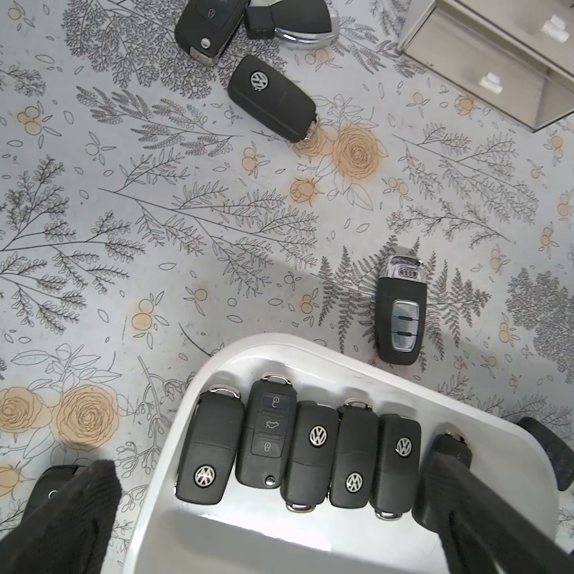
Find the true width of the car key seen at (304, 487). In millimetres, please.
Approx. 30 mm.
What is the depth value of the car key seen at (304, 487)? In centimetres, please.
Approx. 22 cm.
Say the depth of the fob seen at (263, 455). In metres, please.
Approx. 0.21 m.
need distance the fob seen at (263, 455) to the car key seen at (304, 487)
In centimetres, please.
Approx. 4 cm.
